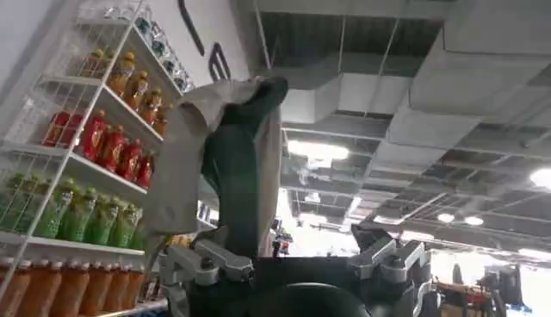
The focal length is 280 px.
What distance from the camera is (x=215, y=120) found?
0.387m

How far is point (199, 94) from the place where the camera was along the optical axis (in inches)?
15.43

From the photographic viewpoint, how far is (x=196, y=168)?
0.367 m

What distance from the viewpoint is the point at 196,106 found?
0.376m

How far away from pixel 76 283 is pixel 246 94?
0.748 m

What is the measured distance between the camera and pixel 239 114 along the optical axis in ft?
1.317

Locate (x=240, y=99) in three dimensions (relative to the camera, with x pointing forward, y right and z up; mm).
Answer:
(414, -54, 93)

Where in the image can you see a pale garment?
[176, 172]

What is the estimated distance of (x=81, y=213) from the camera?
28.28 inches

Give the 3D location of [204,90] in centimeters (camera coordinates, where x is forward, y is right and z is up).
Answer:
(40.0, -10.4, 10.2)

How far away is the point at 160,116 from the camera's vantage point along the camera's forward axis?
0.971 meters

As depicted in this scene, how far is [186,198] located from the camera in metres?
0.354
